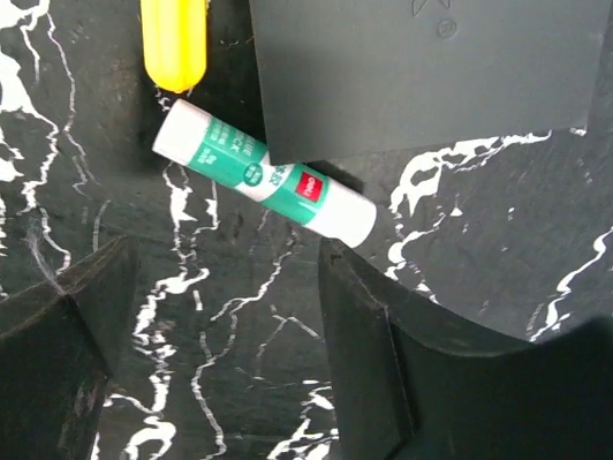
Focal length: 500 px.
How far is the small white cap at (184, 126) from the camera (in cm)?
16.4
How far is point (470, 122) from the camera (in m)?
0.154
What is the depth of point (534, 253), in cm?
21.0
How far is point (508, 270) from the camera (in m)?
0.215
